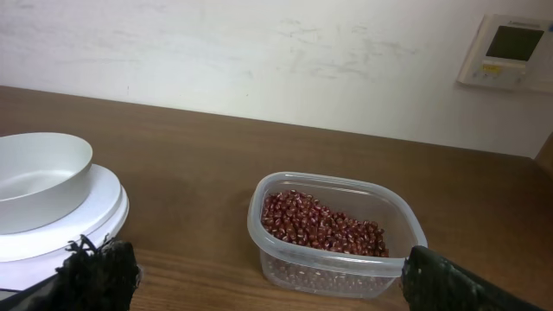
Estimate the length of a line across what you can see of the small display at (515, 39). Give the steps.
Real size ~ 5.4 cm
Edges: (513, 58), (517, 27)
Size in pixels = sqrt((517 - 513)**2 + (58 - 27)**2) = 31 px
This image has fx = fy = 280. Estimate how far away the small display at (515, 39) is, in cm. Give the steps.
Distance from the camera = focal length * real size / size in pixels = 280 * 5.4 / 31 = 48.8 cm
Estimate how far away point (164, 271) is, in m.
0.273
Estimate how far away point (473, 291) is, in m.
0.064
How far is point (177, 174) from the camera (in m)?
0.413
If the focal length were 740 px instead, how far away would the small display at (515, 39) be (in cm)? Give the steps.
Distance from the camera = focal length * real size / size in pixels = 740 * 5.4 / 31 = 128.9 cm
